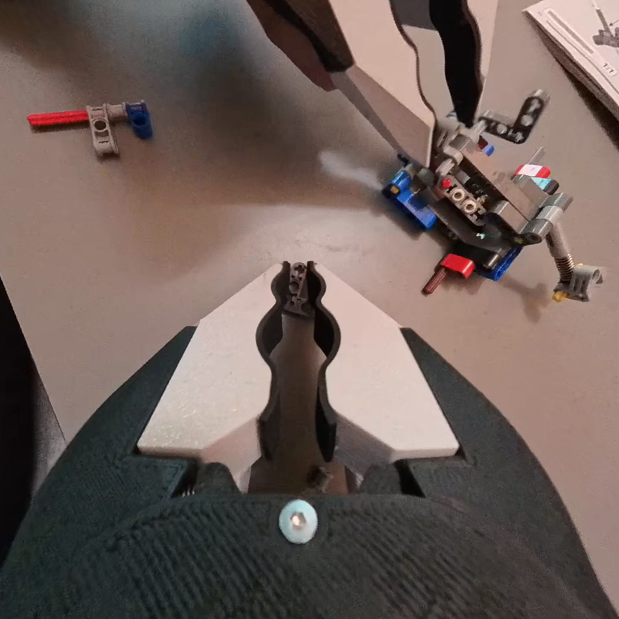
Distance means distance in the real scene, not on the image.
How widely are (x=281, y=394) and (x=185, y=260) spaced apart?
0.07 metres

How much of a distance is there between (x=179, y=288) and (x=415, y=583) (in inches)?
5.09

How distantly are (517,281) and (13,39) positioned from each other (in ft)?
0.90

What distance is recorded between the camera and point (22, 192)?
0.13 m

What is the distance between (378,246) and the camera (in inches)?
6.62

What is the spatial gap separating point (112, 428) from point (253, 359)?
3.3 centimetres

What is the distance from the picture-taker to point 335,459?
15.1 centimetres

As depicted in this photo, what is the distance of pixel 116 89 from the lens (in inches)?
5.73

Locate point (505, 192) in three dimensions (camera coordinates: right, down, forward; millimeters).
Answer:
(88, -53, 147)

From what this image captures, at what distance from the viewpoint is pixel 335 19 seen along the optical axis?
0.09m

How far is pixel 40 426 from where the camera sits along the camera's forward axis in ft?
0.43

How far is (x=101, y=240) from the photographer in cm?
13.7

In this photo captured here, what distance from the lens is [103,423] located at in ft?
0.22

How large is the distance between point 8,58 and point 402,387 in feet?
0.69

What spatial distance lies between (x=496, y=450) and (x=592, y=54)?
0.28m

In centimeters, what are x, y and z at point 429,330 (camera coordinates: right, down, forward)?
(6.1, 1.0, 16.9)

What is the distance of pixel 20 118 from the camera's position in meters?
0.13

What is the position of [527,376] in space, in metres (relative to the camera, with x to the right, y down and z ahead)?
(0.116, 0.035, 0.180)
